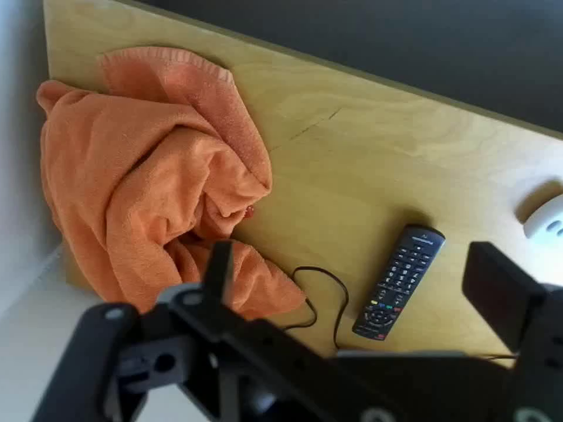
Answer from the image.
<question>What width must the gripper clear to close on the black remote? I need it in cm.</question>
<answer>Around 4.8 cm</answer>
<question>How far back from the lens is the wooden board? I need it in cm.</question>
<answer>Around 49.1 cm</answer>
<question>Find the distance between the black remote and the camera. I need it in cm.</question>
<answer>Around 52.4 cm</answer>
